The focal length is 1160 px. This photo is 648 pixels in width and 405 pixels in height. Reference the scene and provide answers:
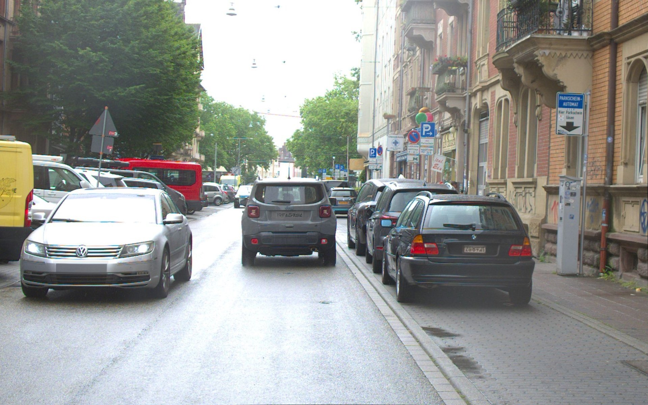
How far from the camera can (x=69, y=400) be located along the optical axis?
8139mm

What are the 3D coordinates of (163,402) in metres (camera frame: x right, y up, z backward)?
(-1.10, -1.41, -8.05)

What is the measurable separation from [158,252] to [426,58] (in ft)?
125

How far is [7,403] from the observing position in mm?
8031

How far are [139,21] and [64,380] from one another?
45.8m

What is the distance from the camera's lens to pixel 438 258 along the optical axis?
1429cm

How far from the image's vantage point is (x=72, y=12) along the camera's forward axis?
53.2 m

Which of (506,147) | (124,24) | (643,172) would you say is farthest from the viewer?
(124,24)

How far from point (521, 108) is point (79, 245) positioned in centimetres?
1607

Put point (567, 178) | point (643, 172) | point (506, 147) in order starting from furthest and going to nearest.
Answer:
1. point (506, 147)
2. point (567, 178)
3. point (643, 172)

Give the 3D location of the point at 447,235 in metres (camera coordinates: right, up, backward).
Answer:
(1.56, -0.46, -14.34)

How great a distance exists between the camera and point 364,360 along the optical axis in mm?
10099

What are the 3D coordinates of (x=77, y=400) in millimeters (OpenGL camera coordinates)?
(-1708, -1403, -8090)

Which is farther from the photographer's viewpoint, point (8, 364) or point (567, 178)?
point (567, 178)

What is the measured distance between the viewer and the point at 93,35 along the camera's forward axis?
176ft

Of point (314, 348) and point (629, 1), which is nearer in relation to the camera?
point (314, 348)

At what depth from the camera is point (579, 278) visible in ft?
64.6

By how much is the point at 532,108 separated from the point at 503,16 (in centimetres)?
592

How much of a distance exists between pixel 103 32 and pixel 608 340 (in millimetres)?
44591

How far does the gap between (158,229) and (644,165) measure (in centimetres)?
837

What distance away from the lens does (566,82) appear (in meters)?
22.8

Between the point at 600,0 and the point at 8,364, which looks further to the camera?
the point at 600,0

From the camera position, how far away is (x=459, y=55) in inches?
1457
